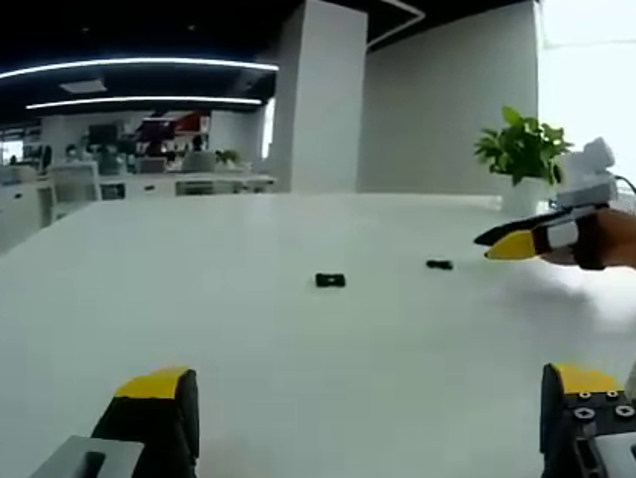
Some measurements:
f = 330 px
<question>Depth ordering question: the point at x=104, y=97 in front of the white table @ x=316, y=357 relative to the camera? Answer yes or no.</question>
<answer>no</answer>
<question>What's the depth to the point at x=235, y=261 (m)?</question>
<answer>0.39 metres</answer>
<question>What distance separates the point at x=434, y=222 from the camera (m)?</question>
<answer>0.70 metres</answer>
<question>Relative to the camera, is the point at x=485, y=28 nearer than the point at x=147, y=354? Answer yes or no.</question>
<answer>no</answer>
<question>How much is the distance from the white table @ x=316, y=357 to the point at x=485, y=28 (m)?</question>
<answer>3.51 metres</answer>
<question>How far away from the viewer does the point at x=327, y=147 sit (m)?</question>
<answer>3.24 metres</answer>
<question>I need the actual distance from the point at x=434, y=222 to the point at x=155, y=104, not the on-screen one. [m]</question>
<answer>5.84 metres</answer>
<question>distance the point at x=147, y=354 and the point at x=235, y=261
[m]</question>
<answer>0.21 metres</answer>
